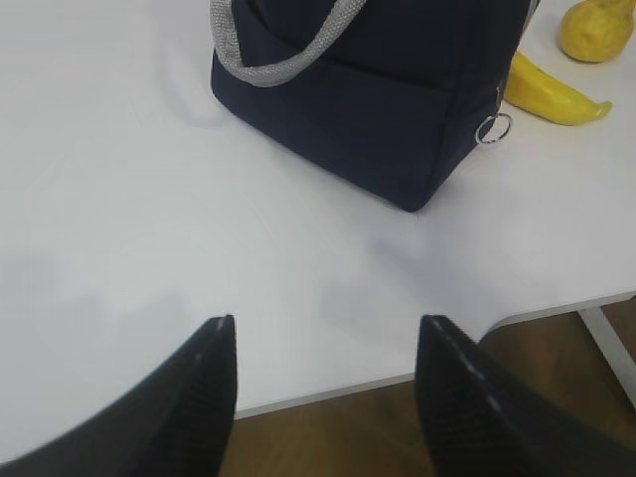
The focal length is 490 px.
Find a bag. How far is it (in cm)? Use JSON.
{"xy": [378, 108], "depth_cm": 30.4}
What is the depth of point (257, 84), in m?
0.32
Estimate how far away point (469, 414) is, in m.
0.09
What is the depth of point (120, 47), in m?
0.46
